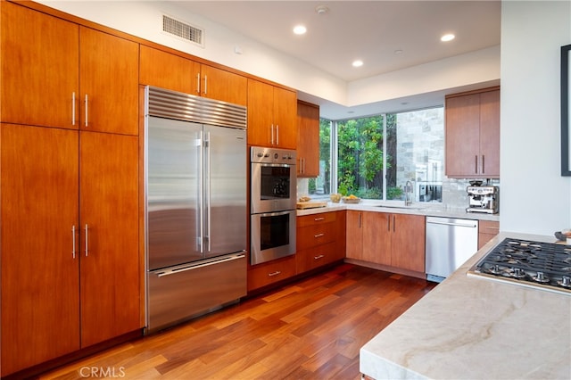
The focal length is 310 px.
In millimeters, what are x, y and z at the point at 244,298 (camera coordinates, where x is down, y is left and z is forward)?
(1140, 427, 3240)

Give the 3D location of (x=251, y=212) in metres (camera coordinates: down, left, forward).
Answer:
(0.24, 0.36, 3.19)

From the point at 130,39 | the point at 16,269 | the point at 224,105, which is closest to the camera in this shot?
the point at 16,269

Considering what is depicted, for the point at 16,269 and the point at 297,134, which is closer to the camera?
the point at 16,269

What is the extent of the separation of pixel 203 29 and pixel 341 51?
157 centimetres

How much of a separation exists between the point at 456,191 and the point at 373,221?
1207 mm

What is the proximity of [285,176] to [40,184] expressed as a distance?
2232 millimetres

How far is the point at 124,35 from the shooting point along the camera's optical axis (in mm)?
2320

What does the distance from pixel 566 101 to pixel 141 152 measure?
9.43 feet

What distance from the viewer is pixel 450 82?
371 cm

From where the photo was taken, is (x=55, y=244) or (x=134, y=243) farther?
(x=134, y=243)

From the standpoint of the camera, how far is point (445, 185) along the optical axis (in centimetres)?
432

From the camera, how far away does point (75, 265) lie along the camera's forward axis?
210 cm

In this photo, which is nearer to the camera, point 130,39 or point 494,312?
point 494,312

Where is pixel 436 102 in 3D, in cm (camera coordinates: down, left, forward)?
(-124, -213, 435)

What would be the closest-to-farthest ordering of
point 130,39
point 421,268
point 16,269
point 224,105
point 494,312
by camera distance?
point 494,312, point 16,269, point 130,39, point 224,105, point 421,268

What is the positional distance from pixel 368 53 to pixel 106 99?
2.82m

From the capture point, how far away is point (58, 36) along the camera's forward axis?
2.01 m

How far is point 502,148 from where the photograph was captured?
2086mm

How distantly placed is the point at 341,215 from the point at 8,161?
11.9 ft

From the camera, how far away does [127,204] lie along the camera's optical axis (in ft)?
7.68

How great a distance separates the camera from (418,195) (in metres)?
4.72

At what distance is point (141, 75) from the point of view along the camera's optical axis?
242 cm
